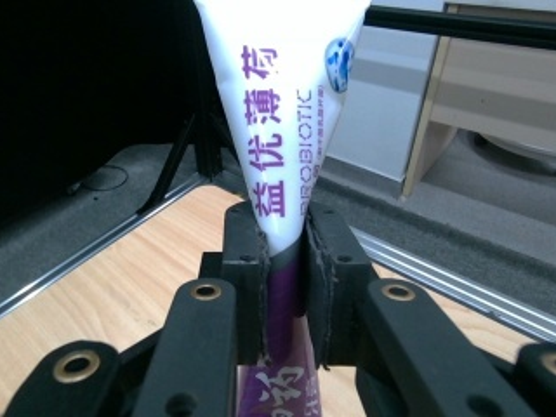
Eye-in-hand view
The spot at pixel (383, 339) and the tube located at (287, 112) sit about 4.7 centimeters from each other.
The distance between the camera and the spot at pixel (174, 251) comes out to 44.7 centimeters.
In this image, the depth of the tube located at (287, 112) is roughly 7.9 centimeters.
The spot at pixel (198, 122) appears at a camera distance of 139.3 centimeters.
Of the two, the spot at pixel (480, 332) and the spot at pixel (11, 25), the farther is the spot at pixel (11, 25).
Comparing how far the spot at pixel (383, 339) and the spot at pixel (508, 261) are from the camera, the farther is the spot at pixel (508, 261).
In this image, the depth of the spot at pixel (516, 108) is roughly 113.5 centimeters.
